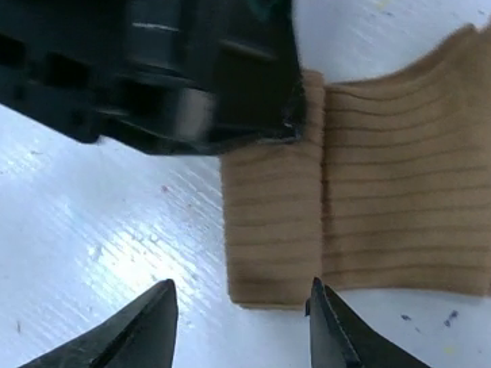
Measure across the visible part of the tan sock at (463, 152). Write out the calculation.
Actual size ≈ 8.8 cm
Opposite edges: (447, 290), (479, 31)
Size in the image = √((479 − 447)² + (290 − 31)²) = 261 px
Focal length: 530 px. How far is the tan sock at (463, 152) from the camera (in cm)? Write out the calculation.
Depth = focal length × actual size / size in the image = 530 × 8.8 / 261 = 17.9 cm
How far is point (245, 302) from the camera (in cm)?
19.2
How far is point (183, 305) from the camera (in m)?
0.203
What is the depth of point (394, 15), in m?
0.192
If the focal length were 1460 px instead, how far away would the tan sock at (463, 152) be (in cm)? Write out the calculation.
Depth = focal length × actual size / size in the image = 1460 × 8.8 / 261 = 49.2 cm
